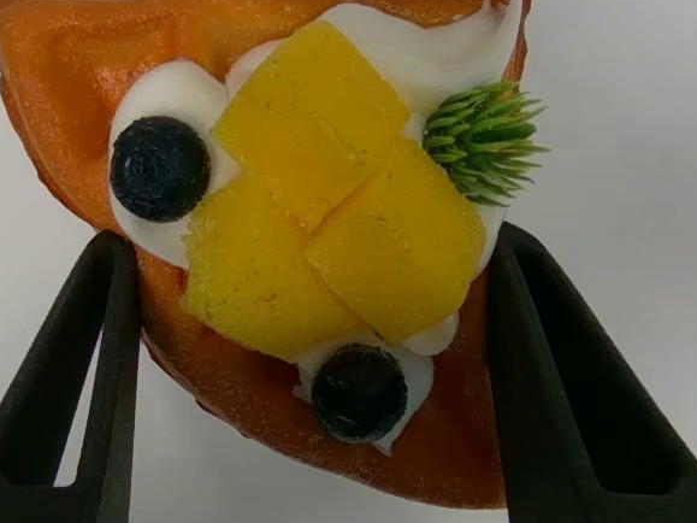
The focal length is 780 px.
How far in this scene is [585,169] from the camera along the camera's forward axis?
27.3 cm

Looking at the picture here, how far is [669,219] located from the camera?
27.5 cm

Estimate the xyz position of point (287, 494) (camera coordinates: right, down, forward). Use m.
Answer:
(-0.019, 0.072, 0.239)

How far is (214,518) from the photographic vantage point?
234mm

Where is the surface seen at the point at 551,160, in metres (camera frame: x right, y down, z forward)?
(0.066, -0.033, 0.271)

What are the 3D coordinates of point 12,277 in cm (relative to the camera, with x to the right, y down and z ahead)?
(-10.7, 0.5, 23.5)

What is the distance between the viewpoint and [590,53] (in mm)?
280

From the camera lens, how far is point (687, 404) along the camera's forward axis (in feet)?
0.871

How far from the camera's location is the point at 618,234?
0.889 ft

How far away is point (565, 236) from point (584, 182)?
2.0 centimetres

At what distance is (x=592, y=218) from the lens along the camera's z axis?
27.0cm

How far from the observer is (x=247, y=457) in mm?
239

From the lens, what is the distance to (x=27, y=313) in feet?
0.768
